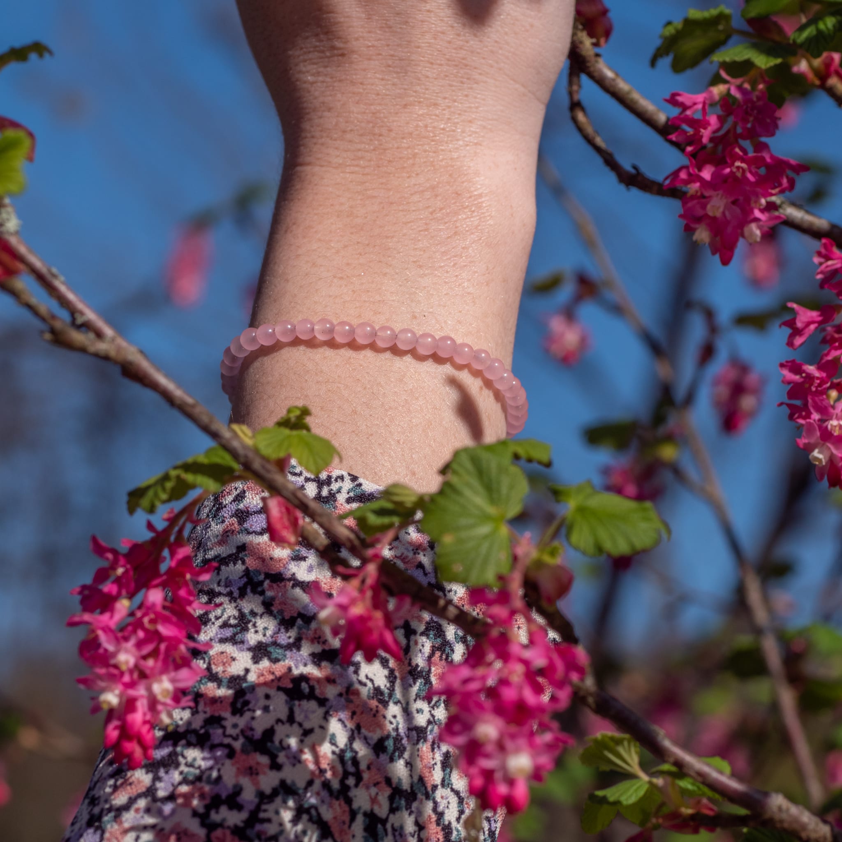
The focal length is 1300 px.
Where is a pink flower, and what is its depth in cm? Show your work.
Position in the image: (507, 706)
Edges: (496, 808), (511, 594)
Size in the image = √((511 - 496)² + (808 - 594)²) = 215 px
Real size ≈ 3.9 cm
Depth = focal length × real size / size in the image = 1300 × 3.9 / 215 = 23.6 cm
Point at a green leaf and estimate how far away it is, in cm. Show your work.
Position in the image: (475, 516)
Edges: (463, 580), (486, 450)
Size in the image = √((486 - 463)² + (580 - 450)²) = 132 px
Real size ≈ 2.6 cm
Depth = focal length × real size / size in the image = 1300 × 2.6 / 132 = 25.6 cm
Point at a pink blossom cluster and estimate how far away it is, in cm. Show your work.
Position in the image: (139, 638)
Edges: (130, 768), (150, 523)
Size in the image = √((150 - 130)² + (768 - 523)²) = 246 px
Real size ≈ 5.2 cm
Depth = focal length × real size / size in the image = 1300 × 5.2 / 246 = 27.5 cm
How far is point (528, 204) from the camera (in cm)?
36.7
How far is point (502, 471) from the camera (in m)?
0.263
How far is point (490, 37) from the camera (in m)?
0.359
